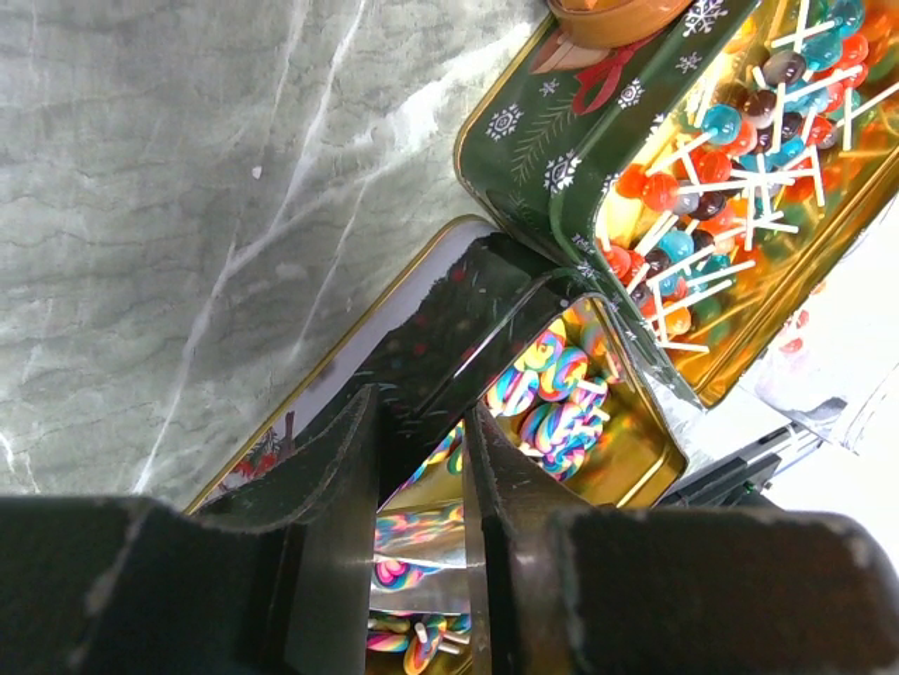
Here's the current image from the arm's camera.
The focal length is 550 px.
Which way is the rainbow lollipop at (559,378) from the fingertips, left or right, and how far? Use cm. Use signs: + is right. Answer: 5.1
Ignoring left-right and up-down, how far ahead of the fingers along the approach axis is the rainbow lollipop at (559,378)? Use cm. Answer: 5.1
